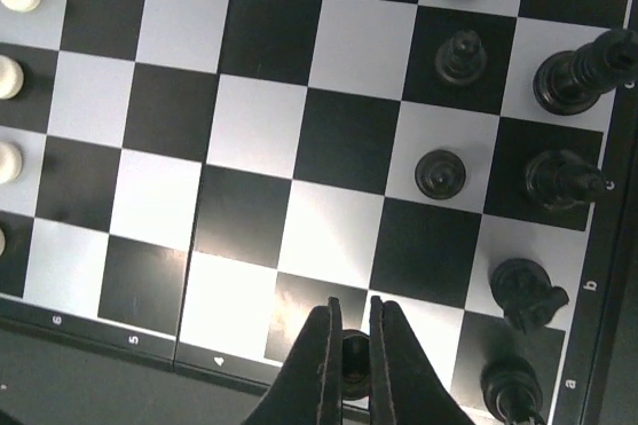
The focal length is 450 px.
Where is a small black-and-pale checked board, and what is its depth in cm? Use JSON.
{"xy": [227, 111], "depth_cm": 15.5}
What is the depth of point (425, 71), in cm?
14.5
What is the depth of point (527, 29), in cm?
14.0
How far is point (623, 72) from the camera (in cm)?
10.0
